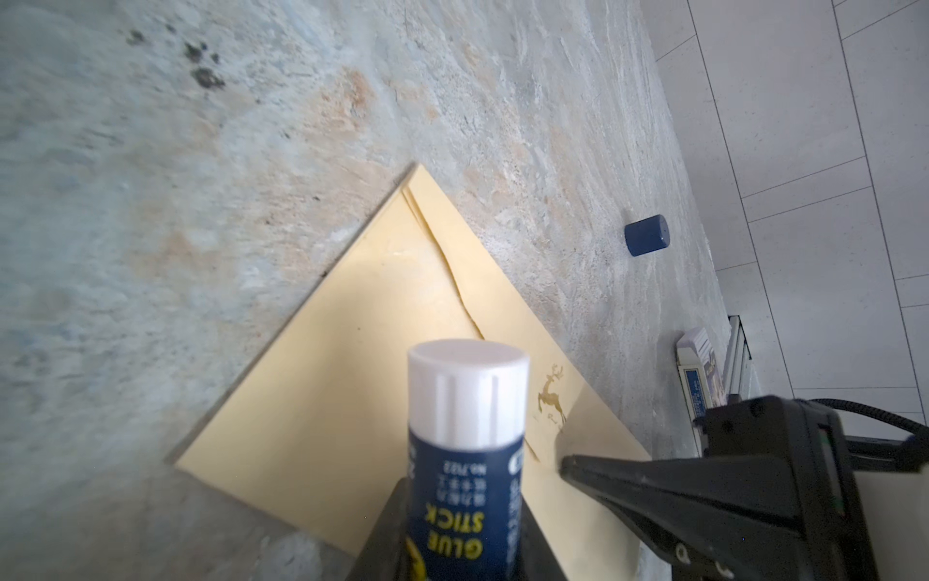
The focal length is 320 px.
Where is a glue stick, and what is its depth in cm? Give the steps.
Pixel: (469, 378)
Endpoints: (408, 459), (522, 461)
Apparent size = √((522 - 408)² + (461 - 459)²) = 114 px
True size ≈ 2.2 cm
Depth = focal length × true size / apparent size = 320 × 2.2 / 114 = 6.2 cm
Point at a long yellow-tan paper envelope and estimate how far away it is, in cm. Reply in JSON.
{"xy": [301, 446], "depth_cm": 8.3}
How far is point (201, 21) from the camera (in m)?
0.085
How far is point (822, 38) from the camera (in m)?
0.414
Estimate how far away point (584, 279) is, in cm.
20.4
